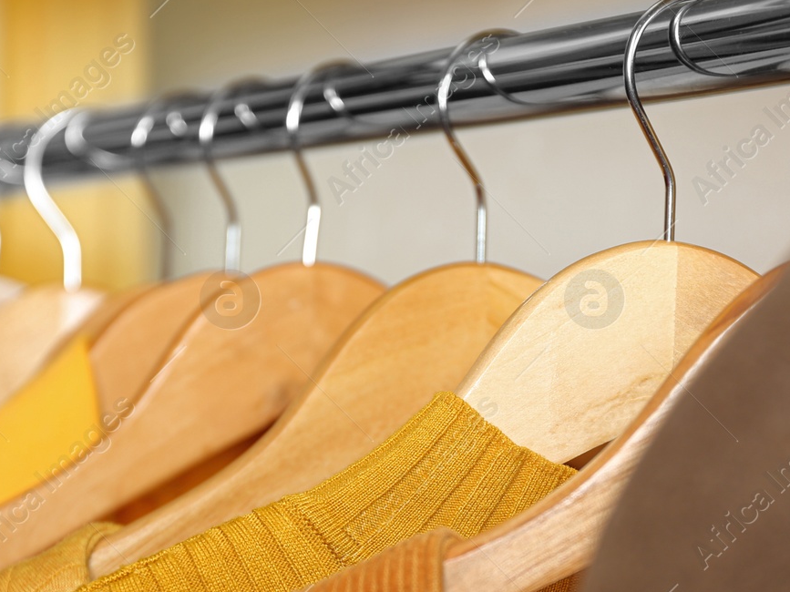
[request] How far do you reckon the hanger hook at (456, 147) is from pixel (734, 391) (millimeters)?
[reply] 245 millimeters
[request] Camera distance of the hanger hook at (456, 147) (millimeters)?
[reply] 431 millimeters
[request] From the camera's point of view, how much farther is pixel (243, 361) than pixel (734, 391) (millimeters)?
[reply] 236 millimeters
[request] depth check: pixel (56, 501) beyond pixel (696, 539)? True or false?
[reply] true
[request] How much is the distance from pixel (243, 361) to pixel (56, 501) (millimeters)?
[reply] 71 millimeters
